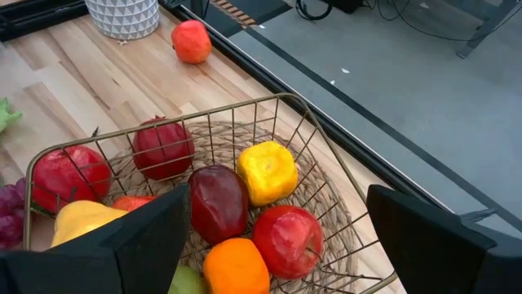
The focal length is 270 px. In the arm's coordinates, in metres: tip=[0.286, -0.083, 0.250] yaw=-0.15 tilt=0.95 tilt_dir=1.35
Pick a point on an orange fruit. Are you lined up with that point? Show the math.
Orange fruit: pixel (234, 266)
Spot straight below the gripper: (253, 269)
Gap right in the picture ≈ -0.019 m
Gap up in the picture ≈ 0.002 m
Picture right, in the arm's axes = (cos(yaw), sin(yaw)) = (cos(-0.15), sin(-0.15)) = (0.989, -0.149)
Picture up, in the arm's axes = (-sin(yaw), cos(yaw)) = (0.149, 0.989)
Move = gap right × picture right + gap up × picture up = -0.019 × (0.989, -0.149) + 0.002 × (0.149, 0.989) = (-0.018, 0.005) m
Goal = tip + move = (0.286, -0.083) + (-0.018, 0.005) = (0.268, -0.078) m
Length of the move = √((-0.018)² + 0.005²) = 0.019 m
Lined up (within 0.02 m)? 0.019 < 0.02, so yes
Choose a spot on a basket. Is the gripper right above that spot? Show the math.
Basket: pixel (218, 122)
Spot straight below the gripper: (253, 269)
Gap right in the picture ≈ -0.057 m
Gap up in the picture ≈ 0.234 m
Picture right, in the arm's axes = (cos(yaw), sin(yaw)) = (cos(-0.15), sin(-0.15)) = (0.989, -0.149)
Picture up, in the arm's axes = (-sin(yaw), cos(yaw)) = (0.149, 0.989)
Move = gap right × picture right + gap up × picture up = -0.057 × (0.989, -0.149) + 0.234 × (0.149, 0.989) = (-0.022, 0.240) m
Goal = tip + move = (0.286, -0.083) + (-0.022, 0.240) = (0.264, 0.157) m
Length of the move = √((-0.022)² + 0.240²) = 0.241 m
Lined up (within 0.02 m)? 0.241 ≥ 0.02, so no
